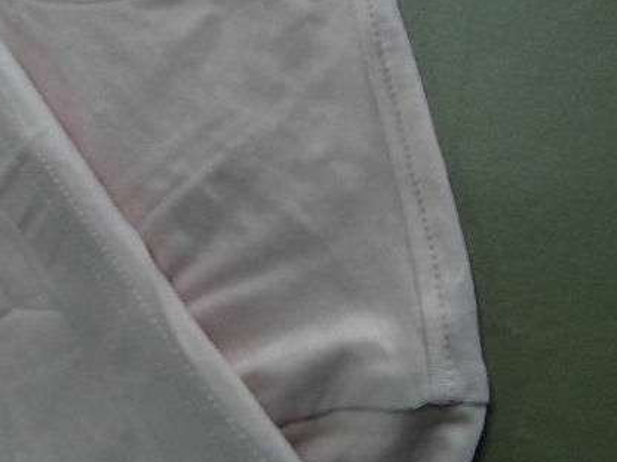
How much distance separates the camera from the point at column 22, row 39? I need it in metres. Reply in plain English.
In this image, the depth of the point at column 22, row 39 is roughly 0.193 meters.
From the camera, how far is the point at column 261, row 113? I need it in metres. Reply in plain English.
Measured from the camera, the point at column 261, row 113 is 0.172 meters away.
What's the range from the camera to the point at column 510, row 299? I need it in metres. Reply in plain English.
The range from the camera to the point at column 510, row 299 is 0.154 meters.
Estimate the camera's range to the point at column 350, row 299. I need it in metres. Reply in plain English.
Along the camera's viewing axis, the point at column 350, row 299 is 0.164 meters out.
